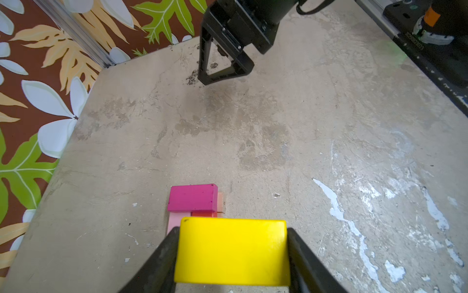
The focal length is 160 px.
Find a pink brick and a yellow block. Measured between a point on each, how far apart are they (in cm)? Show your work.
Pink brick: at (189, 197), depth ≈ 20.2 cm
Yellow block: at (231, 251), depth ≈ 8.5 cm
Difference across the image ≈ 5.4 cm
Depth difference = 20.2 − 8.5 = 11.7 cm
Distance = √(difference across the image² + depth difference²) = √(5.4² + 11.7²) = 12.9 cm
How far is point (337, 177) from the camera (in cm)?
21.3
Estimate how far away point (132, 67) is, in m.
0.47
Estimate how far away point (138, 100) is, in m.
0.39
